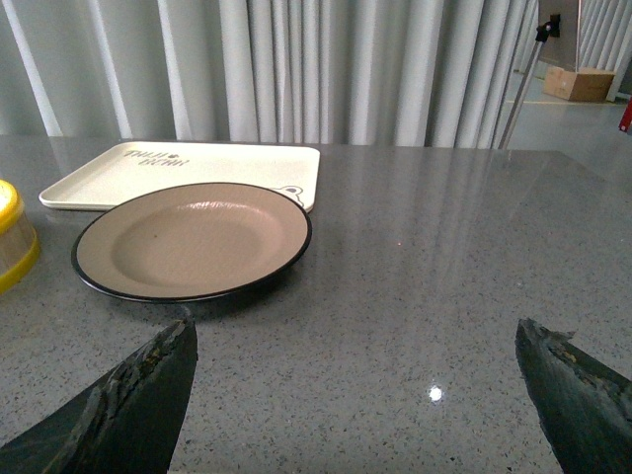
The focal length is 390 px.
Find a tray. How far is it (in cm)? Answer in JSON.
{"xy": [132, 170], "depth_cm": 65.8}
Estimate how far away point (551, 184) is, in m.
0.645
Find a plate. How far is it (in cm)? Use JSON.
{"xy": [192, 242], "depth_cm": 42.1}
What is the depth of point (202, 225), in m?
0.450
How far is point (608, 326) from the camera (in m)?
0.350
